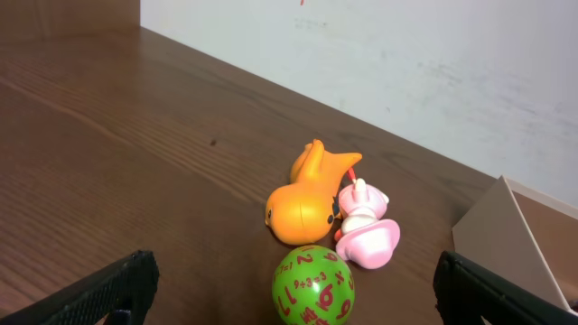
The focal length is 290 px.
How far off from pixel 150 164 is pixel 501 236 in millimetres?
389

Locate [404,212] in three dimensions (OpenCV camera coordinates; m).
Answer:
(0.157, 0.069, 0.409)

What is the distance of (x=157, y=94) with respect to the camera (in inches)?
18.22

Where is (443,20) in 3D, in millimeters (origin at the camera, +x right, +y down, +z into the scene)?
(253, -239, 484)

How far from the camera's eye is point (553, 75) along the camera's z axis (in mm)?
475

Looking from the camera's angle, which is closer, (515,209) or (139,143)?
(515,209)

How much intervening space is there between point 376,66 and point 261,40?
0.23 m

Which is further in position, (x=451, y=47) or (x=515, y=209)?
(x=451, y=47)

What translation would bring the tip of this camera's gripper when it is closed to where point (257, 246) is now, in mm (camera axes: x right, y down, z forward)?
(-33, 50, 200)

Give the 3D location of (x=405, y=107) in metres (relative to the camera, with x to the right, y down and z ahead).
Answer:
(0.223, -0.109, 0.573)

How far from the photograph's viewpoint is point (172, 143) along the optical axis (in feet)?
1.25

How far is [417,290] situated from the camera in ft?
1.02

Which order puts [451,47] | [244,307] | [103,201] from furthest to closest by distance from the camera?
[451,47]
[103,201]
[244,307]

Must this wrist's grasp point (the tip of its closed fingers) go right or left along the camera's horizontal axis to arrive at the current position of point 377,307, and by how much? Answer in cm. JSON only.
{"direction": "right", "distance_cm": 8.3}

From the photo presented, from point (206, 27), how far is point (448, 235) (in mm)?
597

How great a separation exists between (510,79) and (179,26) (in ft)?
2.15

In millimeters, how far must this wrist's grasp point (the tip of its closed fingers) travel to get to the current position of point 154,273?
45

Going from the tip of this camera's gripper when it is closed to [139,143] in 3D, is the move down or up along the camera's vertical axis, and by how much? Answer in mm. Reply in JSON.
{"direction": "up", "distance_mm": 58}

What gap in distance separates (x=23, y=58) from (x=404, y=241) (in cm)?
60.1

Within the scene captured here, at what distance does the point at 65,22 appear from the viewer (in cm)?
51.5

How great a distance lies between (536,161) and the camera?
548 mm

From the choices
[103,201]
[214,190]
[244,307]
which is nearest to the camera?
[244,307]

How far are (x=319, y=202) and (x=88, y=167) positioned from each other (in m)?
0.25

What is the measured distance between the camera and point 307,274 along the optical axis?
0.709 ft

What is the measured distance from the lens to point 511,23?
1.504 ft

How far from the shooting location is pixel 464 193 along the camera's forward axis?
1.650 feet

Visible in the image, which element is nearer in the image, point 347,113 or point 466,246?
point 466,246
